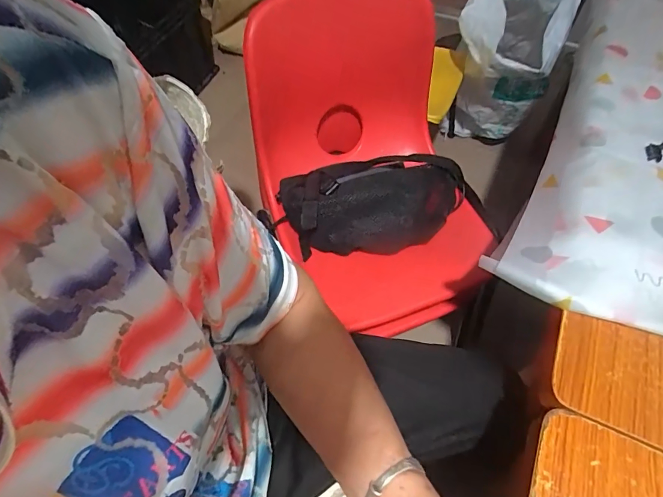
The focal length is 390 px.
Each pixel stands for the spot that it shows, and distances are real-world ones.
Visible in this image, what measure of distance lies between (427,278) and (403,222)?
0.313 feet

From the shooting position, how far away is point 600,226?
0.421 metres

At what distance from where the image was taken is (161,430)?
220mm

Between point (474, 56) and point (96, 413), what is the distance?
39.33 inches

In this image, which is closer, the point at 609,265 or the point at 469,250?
the point at 609,265

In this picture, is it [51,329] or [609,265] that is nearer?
[51,329]

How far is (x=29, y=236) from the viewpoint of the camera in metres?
0.148

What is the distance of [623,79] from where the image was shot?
568 mm

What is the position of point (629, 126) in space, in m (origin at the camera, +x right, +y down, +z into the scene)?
(0.395, -0.162, 0.518)

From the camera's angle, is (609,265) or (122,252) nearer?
(122,252)

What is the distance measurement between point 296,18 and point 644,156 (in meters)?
0.545

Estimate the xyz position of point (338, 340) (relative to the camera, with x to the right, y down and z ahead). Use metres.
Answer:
(0.005, 0.072, 0.306)

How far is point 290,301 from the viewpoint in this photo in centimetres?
31.4

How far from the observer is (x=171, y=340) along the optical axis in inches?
8.26

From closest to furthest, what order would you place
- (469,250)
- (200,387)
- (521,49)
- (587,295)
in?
(200,387) → (587,295) → (469,250) → (521,49)

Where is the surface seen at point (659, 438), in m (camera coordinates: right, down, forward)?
(0.263, 0.153, 0.313)

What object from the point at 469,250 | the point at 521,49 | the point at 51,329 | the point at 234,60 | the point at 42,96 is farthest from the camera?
the point at 234,60

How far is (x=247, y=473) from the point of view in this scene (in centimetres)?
33.9

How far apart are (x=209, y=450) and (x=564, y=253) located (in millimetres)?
384

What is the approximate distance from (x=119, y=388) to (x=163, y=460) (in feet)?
0.173

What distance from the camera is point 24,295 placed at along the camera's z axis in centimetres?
15.3

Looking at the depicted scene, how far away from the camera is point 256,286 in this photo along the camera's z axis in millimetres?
267

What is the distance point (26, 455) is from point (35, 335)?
5.8cm
